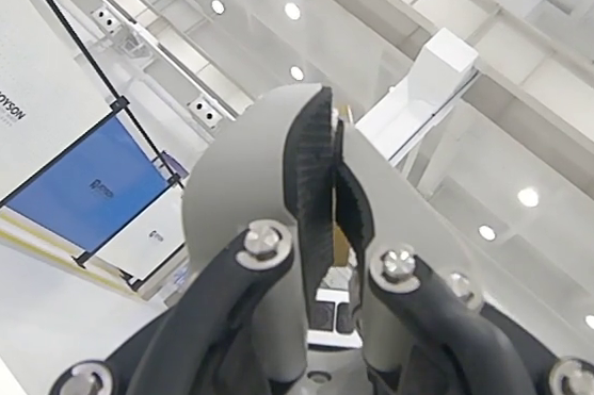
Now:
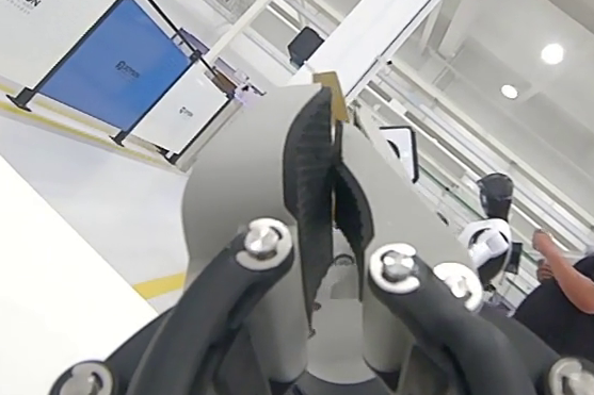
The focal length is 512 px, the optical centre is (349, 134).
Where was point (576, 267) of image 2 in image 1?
out of view
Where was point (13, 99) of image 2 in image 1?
out of view
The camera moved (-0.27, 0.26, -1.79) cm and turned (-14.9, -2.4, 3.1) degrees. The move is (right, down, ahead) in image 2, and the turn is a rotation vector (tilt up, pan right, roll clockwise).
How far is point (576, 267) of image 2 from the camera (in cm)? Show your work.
Match in image 1: out of view, so can't triangulate
Depth: about 180.0 cm
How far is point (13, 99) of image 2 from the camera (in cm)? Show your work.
Match in image 1: out of view, so can't triangulate
Depth: about 320.5 cm
